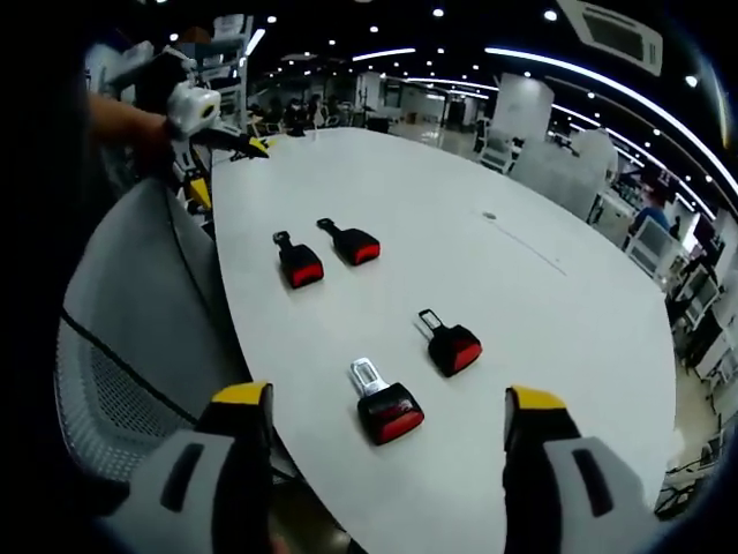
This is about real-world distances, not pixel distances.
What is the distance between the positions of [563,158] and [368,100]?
5.39 metres

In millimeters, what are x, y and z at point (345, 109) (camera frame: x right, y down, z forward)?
(-690, -3971, 4477)

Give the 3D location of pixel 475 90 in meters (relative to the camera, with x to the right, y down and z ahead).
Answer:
(2.305, -4.483, 3.974)

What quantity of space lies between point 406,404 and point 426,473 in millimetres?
74

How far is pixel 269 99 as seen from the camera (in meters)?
3.71

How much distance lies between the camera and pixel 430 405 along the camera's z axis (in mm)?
226

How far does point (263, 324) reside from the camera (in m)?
0.28

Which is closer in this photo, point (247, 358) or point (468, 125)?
point (247, 358)

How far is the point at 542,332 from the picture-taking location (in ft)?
1.01

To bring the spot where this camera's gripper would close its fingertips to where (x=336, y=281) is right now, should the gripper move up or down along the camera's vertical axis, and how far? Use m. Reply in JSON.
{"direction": "up", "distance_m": 0.067}

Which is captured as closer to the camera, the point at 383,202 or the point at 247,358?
the point at 247,358

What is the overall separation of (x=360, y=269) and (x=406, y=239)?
0.415ft

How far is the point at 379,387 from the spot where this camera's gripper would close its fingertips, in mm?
118

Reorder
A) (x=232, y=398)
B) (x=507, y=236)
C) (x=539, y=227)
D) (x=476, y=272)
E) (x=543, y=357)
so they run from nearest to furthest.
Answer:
(x=232, y=398)
(x=543, y=357)
(x=476, y=272)
(x=507, y=236)
(x=539, y=227)

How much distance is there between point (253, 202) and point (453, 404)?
0.59 metres

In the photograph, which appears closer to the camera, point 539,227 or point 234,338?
point 234,338

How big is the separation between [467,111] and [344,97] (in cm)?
287.2

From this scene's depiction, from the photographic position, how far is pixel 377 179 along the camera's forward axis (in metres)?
0.68

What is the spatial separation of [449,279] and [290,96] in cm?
566.6

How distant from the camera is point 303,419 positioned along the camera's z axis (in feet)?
0.66

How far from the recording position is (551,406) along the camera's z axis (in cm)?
7.2

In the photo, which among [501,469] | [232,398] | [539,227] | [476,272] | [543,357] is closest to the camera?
[232,398]

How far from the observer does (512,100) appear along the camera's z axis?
140.41 inches

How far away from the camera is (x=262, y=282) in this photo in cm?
33.1

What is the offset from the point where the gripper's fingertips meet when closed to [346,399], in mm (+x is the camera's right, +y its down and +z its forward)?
(-33, 53, 98)

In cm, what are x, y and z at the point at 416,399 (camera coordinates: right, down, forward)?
(4.2, 11.8, 23.0)

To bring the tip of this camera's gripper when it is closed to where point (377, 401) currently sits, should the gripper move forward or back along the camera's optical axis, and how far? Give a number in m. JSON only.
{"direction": "forward", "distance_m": 0.078}
